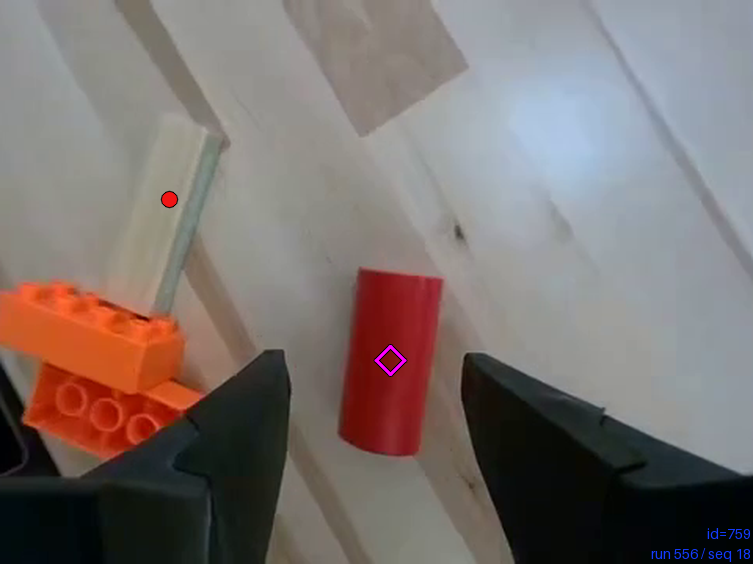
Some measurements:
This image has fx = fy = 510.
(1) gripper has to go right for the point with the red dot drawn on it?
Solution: no
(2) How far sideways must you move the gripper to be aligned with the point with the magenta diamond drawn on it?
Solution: right by 0.008 m
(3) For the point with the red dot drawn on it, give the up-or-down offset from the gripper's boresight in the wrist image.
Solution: up by 0.017 m
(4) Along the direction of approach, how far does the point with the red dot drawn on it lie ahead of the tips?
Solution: ~0.100 m
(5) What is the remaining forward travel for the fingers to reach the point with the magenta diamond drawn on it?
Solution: ~0.050 m
